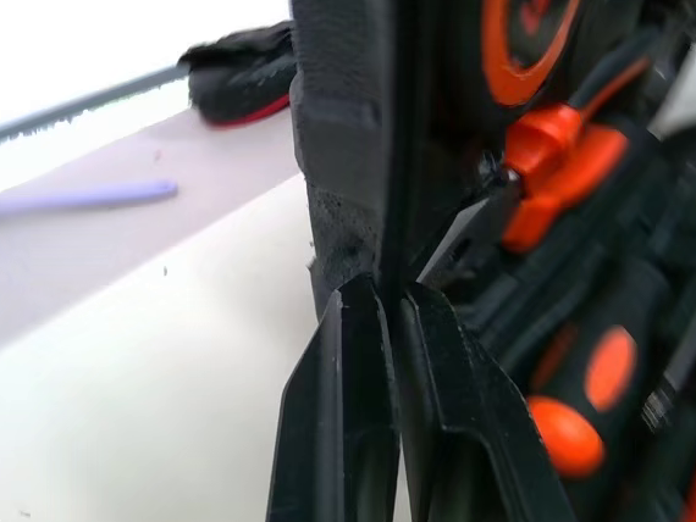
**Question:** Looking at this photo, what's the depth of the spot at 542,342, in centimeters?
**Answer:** Around 14.4 cm.

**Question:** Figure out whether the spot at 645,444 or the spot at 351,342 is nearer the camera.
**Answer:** The spot at 351,342.

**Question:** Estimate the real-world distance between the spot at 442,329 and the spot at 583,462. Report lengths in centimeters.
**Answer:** Around 7.2 cm.

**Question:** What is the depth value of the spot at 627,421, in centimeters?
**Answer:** Around 12.8 cm.

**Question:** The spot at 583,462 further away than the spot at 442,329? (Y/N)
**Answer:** Y.

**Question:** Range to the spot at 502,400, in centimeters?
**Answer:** Around 6.5 cm.

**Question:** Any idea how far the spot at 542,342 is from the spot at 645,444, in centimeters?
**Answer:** Around 3.7 cm.

